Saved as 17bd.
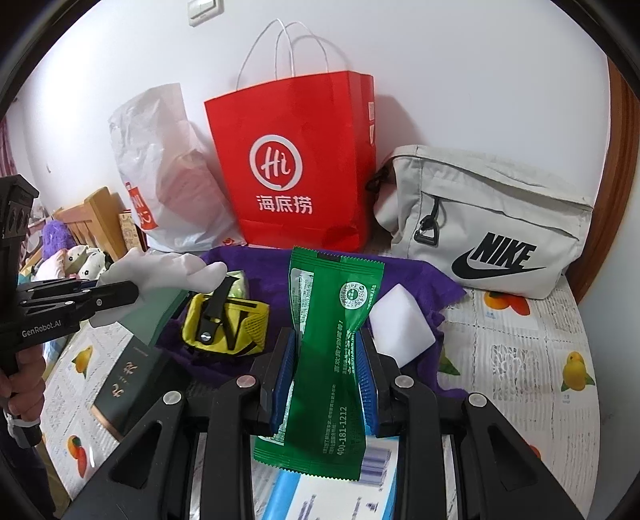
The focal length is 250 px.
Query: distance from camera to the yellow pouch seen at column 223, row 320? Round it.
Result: 11 inches
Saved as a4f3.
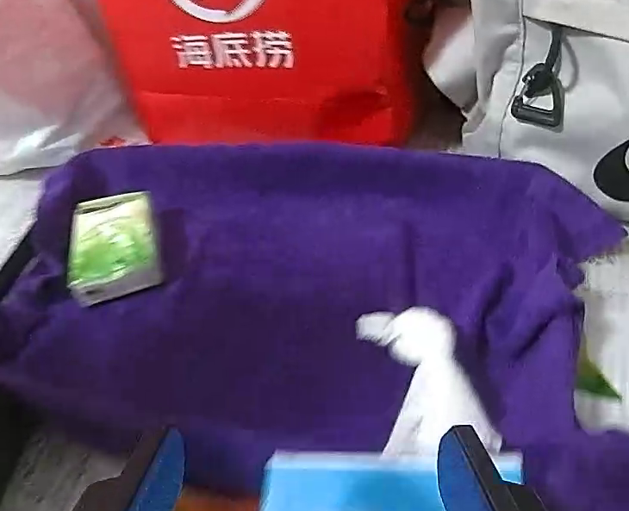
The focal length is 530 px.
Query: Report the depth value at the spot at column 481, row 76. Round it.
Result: 13 inches
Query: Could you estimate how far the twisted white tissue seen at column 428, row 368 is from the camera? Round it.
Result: 9 inches
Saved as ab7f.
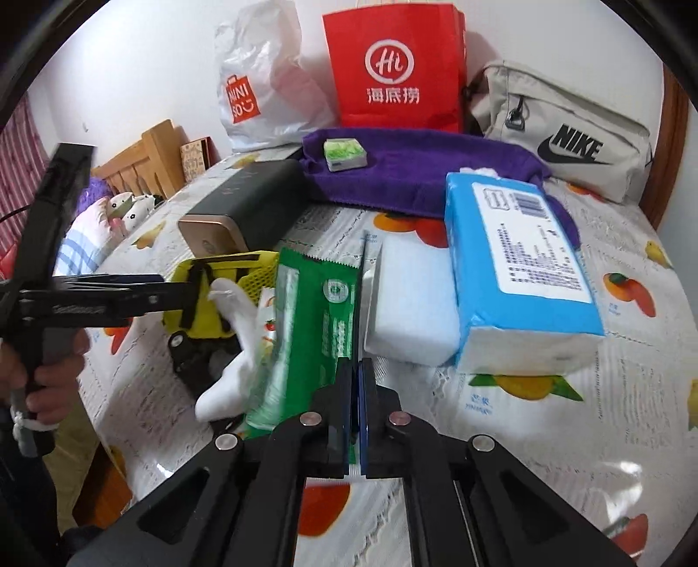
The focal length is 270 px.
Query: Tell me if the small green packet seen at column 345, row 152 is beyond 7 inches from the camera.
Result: yep
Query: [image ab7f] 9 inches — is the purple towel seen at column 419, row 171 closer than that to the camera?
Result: nope
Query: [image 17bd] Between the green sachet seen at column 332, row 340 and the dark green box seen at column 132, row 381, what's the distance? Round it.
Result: 9 inches
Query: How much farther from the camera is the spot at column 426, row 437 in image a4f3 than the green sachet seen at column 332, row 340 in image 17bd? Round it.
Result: 3 inches
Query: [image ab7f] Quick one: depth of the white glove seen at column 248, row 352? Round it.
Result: 5 inches
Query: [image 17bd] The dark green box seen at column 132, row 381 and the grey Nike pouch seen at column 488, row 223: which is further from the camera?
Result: the grey Nike pouch
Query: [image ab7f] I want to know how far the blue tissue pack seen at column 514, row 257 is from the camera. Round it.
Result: 5 inches
